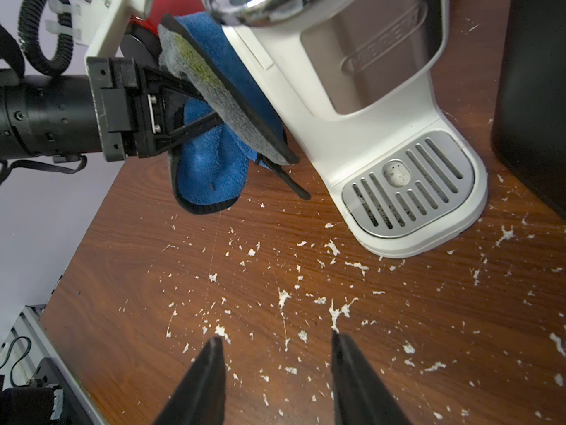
### Determine the axial distance between the fingertips and the drip tray @ 419,183.
about 15.2 cm

### The white coffee machine @ 334,17, left of the hand or right of it?
right

### Moving forward 3 cm along where it's aimed, does the hand stay short of the white coffee machine @ 334,17?
yes

